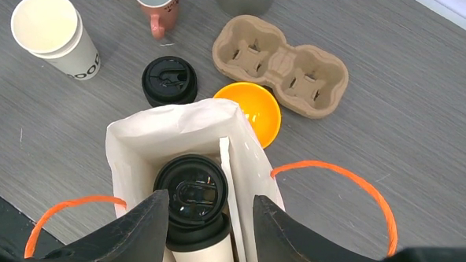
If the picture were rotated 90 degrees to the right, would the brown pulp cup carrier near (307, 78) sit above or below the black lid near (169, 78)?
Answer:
below
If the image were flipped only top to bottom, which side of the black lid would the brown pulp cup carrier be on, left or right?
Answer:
right
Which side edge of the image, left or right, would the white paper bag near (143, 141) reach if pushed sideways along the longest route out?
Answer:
right
